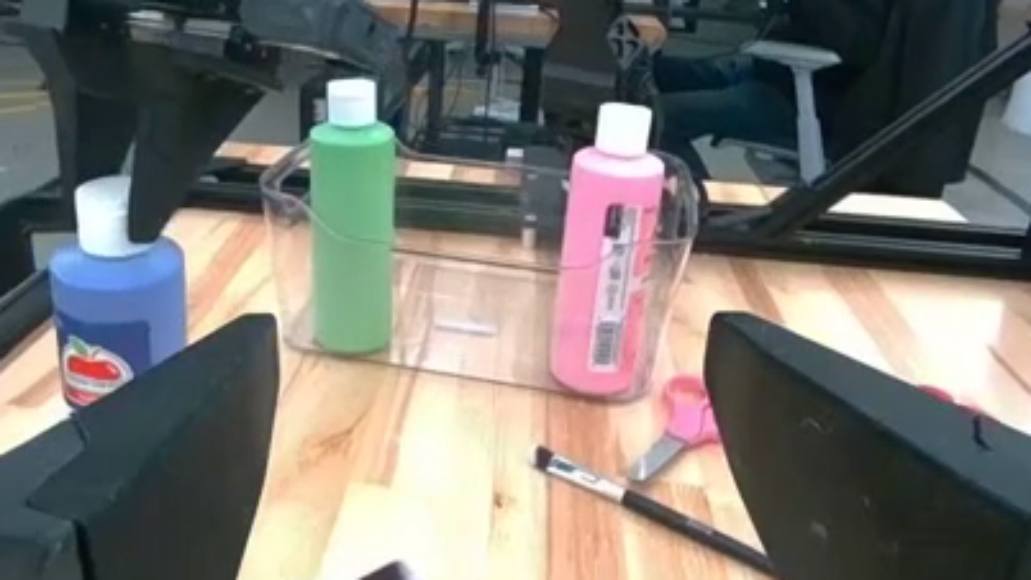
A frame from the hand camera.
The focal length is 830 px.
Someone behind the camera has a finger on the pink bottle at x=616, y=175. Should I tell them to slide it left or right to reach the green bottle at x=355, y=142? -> left
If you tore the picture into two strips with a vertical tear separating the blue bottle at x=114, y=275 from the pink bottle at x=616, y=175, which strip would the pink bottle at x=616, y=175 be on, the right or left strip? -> right
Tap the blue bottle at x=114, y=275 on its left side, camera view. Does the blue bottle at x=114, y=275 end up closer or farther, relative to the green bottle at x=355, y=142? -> closer
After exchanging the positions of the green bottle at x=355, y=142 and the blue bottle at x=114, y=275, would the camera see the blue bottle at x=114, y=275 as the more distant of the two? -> yes
